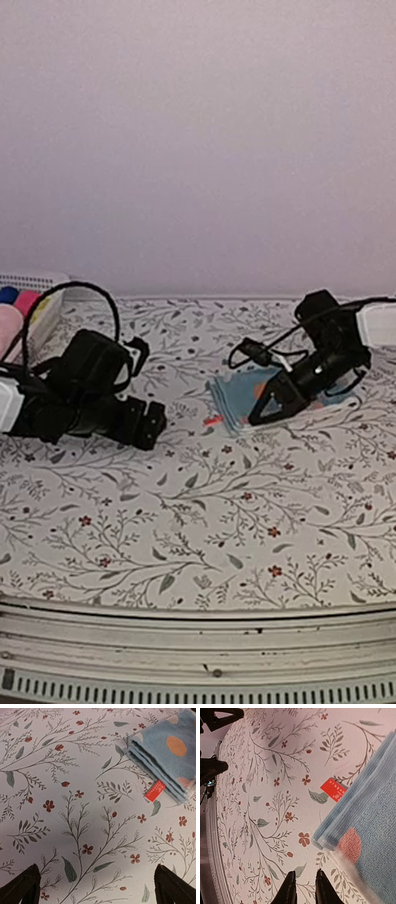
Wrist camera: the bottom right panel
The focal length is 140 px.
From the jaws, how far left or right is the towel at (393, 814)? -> Right by 64 millimetres.
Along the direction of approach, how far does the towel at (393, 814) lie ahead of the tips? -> Approximately 13 millimetres.
